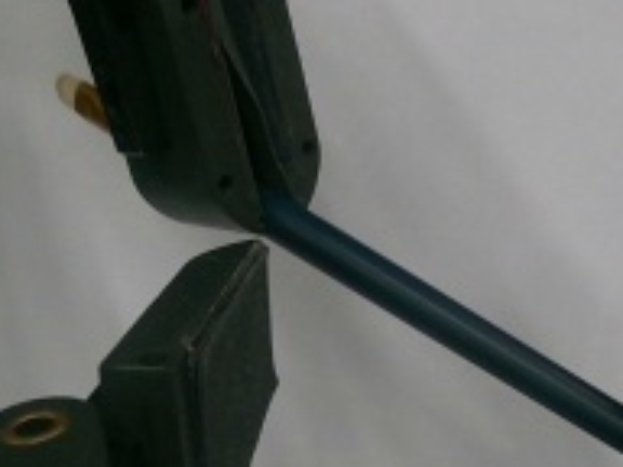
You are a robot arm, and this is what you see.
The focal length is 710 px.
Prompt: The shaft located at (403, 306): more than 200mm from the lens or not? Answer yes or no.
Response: no

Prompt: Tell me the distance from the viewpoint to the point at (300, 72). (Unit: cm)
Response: Somewhere near 12.5cm.

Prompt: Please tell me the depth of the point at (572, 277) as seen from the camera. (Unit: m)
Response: The depth is 0.207m.

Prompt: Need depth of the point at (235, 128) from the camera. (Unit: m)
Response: Maybe 0.115m.

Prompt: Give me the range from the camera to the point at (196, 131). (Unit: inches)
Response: Depth: 4.4in.

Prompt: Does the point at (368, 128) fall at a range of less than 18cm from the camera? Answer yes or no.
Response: no

